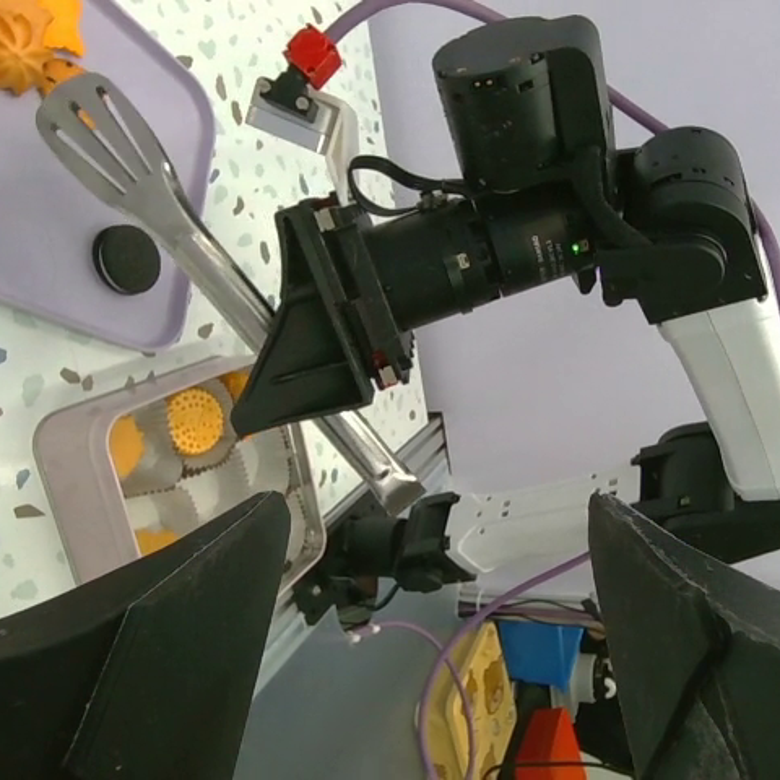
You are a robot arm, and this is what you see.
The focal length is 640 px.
**Question:** If this photo were rotated a quarter turn clockwise, which part would the lilac tray at (17, 236) end up in, top or bottom?
**Answer:** Top.

**Question:** If this image were displayed normally, would the part of the lilac tray at (17, 236) show up on the left or right half?
**Answer:** Left.

